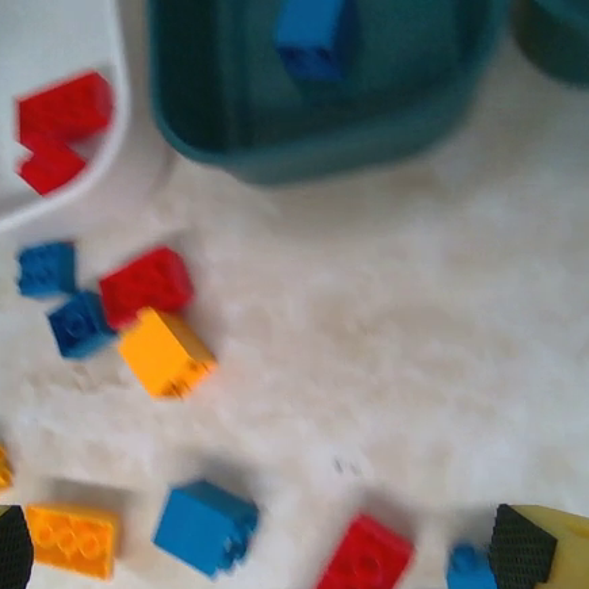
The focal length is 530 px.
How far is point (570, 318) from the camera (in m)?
0.24
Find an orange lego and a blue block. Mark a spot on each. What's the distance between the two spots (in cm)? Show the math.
Orange lego: at (169, 359), depth ≈ 28.1 cm
Blue block: at (206, 528), depth ≈ 26.2 cm
Gap across the image ≈ 8.5 cm
Depth gap = 28.1 − 26.2 = 1.9 cm
Distance = √(gap across the image² + depth gap²) = √(8.5² + 1.9²) = 8.7 cm
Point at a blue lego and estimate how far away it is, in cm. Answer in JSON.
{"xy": [314, 39], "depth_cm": 27.0}
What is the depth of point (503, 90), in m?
0.27
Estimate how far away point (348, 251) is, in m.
0.29
